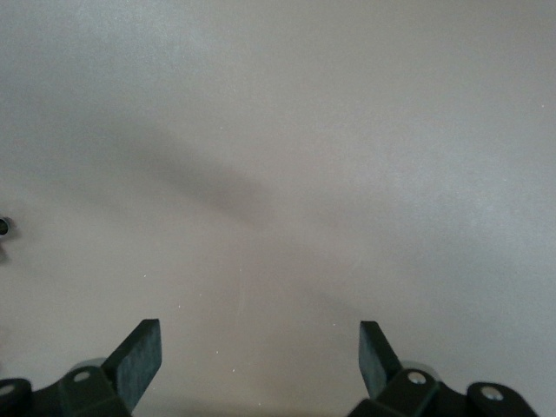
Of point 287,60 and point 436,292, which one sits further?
point 436,292

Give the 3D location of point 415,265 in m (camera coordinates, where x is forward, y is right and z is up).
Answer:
(0.300, 0.121, -0.048)

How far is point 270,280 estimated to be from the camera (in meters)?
0.31

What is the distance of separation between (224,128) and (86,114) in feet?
0.37

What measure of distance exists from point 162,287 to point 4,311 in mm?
156

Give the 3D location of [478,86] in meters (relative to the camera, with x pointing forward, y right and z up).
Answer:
(0.262, 0.155, 0.099)

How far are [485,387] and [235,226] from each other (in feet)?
0.73

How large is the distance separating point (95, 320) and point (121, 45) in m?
0.25

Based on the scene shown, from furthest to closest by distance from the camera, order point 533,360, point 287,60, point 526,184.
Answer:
point 533,360, point 526,184, point 287,60

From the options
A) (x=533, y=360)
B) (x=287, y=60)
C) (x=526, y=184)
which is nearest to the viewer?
(x=287, y=60)

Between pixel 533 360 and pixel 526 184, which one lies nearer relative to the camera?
pixel 526 184

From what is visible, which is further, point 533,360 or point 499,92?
point 533,360

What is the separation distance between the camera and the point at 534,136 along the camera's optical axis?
270 mm

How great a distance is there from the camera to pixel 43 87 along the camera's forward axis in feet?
0.88

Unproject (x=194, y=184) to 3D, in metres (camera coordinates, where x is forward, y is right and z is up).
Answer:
(0.285, -0.073, 0.023)

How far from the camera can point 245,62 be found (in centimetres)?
26.0

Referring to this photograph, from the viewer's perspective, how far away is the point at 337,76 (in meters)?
0.26

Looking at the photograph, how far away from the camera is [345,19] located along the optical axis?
251 mm

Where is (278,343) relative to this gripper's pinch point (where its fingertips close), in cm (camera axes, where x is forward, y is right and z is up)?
(15.9, 0.8, -6.4)

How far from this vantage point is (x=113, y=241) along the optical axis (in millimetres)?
299

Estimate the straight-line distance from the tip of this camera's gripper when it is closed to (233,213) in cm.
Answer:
14.4

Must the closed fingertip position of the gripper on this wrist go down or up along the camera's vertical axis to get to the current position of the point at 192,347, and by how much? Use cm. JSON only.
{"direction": "down", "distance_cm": 6.9}

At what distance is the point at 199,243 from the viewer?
0.980 feet

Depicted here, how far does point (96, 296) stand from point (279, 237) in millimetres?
181

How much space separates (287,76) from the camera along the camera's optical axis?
262 mm

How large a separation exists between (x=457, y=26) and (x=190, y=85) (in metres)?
0.21

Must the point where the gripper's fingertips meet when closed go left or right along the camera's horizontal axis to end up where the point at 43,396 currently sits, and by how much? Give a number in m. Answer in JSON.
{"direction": "left", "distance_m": 0.064}
